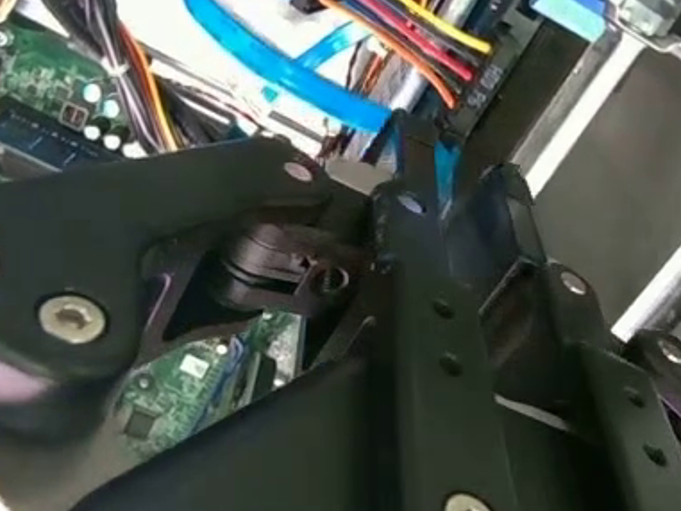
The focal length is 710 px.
1. What depth does the camera see the spot at (297, 306) at?
111 millimetres.
2. Please report the distance between the lens and the spot at (445, 104).
167 millimetres, roughly.
3. What's the camera's distance to the spot at (655, 506)?
73 millimetres or so.
4. How far back from the lens is the spot at (63, 179)?
That's 87 millimetres.
5. Depth to the spot at (295, 436), please.
Roughly 74 millimetres.
6. Is it more than 100 millimetres from the camera to the spot at (2, 470)? (yes/no)
No.
7. The spot at (399, 368) is how far from the camera?
Maybe 79 millimetres.
8. How far is the spot at (399, 368) located from the spot at (2, 470)?
Roughly 39 millimetres.
